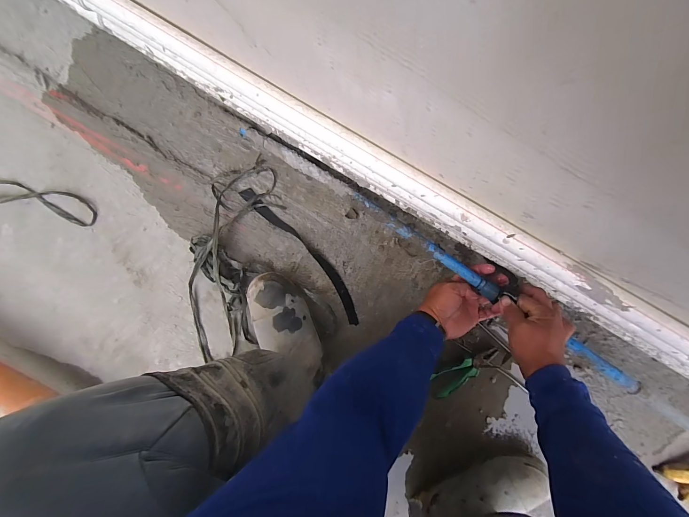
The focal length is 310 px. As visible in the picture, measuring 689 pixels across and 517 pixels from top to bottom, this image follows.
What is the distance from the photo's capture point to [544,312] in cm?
46.0

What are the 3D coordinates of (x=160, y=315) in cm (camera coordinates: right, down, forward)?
(-40.5, 12.6, 68.4)

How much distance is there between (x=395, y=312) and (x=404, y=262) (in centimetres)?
10.4

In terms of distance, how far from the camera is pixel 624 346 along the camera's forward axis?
0.61 meters

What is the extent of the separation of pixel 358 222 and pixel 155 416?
0.44 metres

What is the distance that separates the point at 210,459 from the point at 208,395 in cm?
6.8

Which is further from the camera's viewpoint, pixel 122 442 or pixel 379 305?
pixel 379 305

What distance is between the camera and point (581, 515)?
1.026ft

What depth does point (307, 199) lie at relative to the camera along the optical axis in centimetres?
62.0

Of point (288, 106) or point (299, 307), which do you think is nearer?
point (288, 106)

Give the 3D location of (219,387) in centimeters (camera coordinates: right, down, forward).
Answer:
(-15.9, 16.4, 39.4)

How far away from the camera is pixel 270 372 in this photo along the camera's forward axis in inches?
19.82

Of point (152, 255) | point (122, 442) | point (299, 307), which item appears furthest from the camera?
point (152, 255)

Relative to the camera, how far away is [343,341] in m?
0.65

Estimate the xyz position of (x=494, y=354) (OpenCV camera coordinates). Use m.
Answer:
(0.298, 0.191, 0.618)

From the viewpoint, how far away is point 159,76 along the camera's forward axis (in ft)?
2.00

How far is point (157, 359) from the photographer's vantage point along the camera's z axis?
696mm

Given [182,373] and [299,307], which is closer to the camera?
[182,373]

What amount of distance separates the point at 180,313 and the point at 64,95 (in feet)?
1.62

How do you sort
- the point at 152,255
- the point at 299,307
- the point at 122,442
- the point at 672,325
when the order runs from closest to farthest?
the point at 122,442
the point at 672,325
the point at 299,307
the point at 152,255

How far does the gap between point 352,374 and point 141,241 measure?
56.7 cm

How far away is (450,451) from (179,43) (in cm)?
82.1

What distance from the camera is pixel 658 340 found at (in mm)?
353
